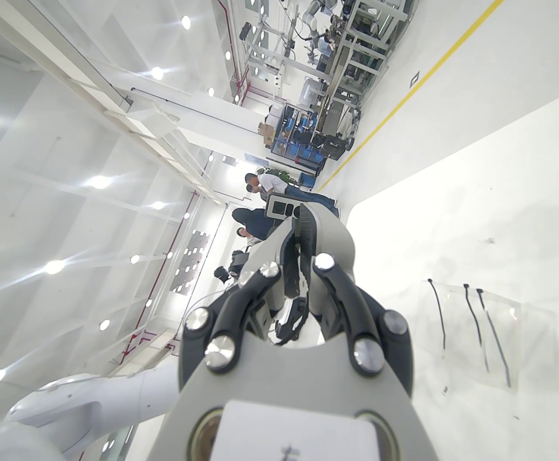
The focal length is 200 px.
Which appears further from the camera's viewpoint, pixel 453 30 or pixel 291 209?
pixel 453 30

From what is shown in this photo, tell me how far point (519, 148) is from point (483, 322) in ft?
0.790

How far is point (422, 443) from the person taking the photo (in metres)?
0.043

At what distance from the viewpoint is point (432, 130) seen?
150.4 centimetres

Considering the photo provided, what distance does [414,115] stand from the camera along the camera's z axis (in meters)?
1.818

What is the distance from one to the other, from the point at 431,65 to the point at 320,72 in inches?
94.39

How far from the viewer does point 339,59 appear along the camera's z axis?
331.4cm

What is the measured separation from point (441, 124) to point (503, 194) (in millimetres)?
1536

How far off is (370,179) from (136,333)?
23.242 ft

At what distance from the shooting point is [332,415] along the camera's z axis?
4.7 centimetres

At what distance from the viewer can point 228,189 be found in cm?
621.6

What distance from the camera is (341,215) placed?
114.70 inches

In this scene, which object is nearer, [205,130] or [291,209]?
[291,209]

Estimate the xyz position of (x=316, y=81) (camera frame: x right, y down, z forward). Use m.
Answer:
(0.394, -2.626, 3.797)

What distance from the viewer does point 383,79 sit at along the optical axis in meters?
2.974

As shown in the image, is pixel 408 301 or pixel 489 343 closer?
pixel 489 343

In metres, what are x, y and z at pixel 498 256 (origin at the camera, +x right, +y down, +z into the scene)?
(0.259, 0.051, 0.248)

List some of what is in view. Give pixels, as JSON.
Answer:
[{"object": "clear sheet", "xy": [515, 313]}]
